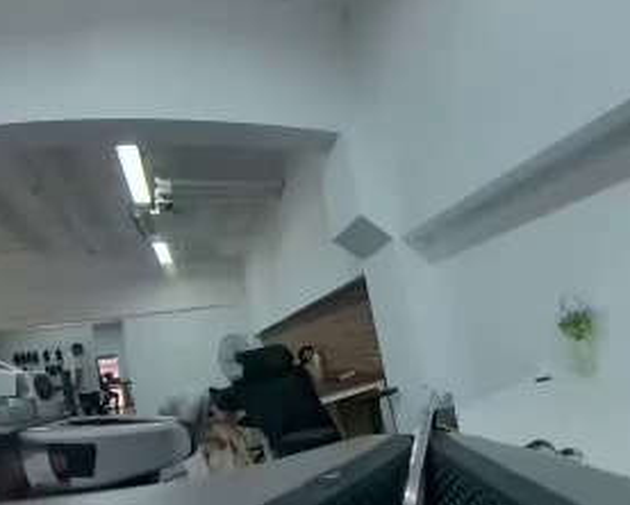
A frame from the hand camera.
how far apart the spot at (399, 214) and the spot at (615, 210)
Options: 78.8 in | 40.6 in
40.6 in
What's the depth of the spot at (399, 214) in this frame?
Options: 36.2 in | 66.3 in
66.3 in
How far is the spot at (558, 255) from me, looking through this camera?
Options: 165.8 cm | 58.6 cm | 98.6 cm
98.6 cm
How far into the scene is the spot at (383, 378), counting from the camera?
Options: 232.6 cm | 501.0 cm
232.6 cm
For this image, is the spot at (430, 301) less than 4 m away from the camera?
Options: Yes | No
Yes
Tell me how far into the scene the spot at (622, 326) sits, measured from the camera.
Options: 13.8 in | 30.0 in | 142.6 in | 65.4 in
30.0 in
